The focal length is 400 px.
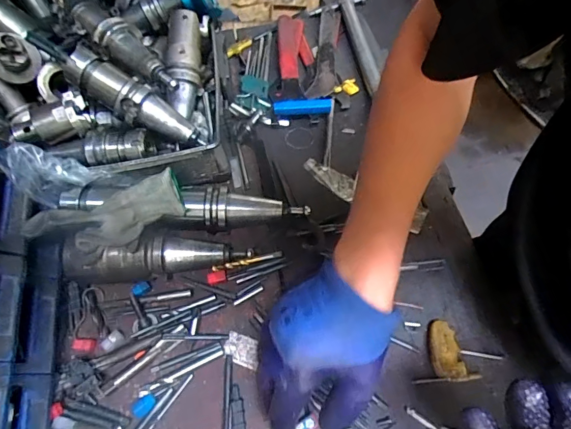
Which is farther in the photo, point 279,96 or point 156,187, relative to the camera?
point 279,96

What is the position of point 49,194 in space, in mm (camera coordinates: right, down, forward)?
(-285, -24, 482)

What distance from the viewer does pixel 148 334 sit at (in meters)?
0.447

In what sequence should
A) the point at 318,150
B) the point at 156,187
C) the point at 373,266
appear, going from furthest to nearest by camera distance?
the point at 318,150 > the point at 156,187 > the point at 373,266

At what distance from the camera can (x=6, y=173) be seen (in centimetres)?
43.0

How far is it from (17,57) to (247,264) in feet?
1.144

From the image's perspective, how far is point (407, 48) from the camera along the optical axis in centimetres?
34.3

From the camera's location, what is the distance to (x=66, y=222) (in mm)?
416

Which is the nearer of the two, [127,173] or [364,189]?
[364,189]

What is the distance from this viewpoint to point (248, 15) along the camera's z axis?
1423mm

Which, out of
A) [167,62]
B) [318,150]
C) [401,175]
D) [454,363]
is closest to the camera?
[401,175]

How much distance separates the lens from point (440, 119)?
0.351 metres

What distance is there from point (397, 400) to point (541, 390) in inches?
7.30

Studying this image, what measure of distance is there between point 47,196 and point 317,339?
37.5 centimetres

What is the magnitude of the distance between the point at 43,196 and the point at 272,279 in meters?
0.288

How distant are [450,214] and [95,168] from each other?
0.445m

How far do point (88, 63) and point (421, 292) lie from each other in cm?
47.8

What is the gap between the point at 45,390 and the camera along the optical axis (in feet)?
1.315

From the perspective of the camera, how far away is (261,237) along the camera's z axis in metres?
0.505

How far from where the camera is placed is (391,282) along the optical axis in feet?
1.042

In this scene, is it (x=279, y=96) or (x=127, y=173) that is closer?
(x=127, y=173)

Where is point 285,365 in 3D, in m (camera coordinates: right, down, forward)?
(0.000, 0.113, 0.300)

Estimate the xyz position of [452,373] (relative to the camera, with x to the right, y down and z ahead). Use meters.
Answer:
(0.170, 0.161, 0.406)
